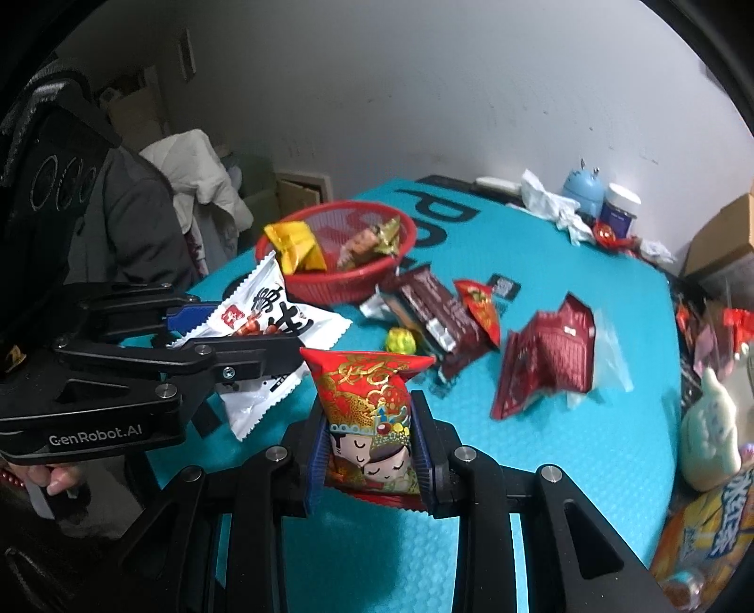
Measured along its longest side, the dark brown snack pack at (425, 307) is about 0.10 m.
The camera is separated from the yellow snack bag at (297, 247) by 0.31 m.
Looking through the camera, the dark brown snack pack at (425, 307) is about 0.24 m away.
